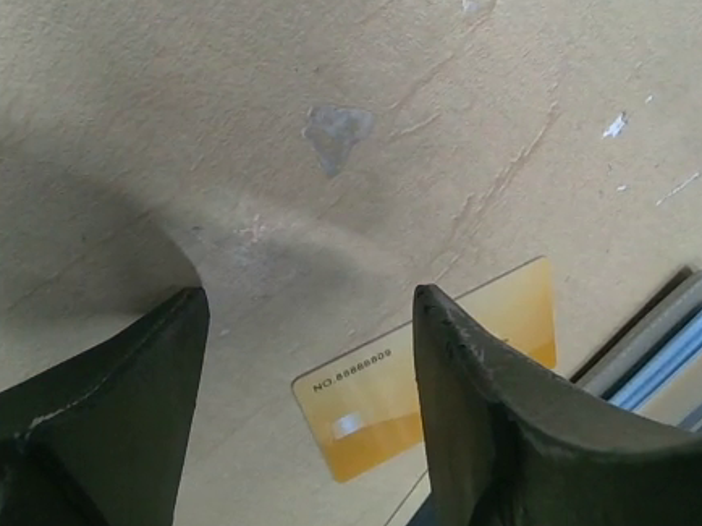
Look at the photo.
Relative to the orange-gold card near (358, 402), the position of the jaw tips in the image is higher.
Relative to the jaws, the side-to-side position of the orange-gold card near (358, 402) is 0.013 m right.
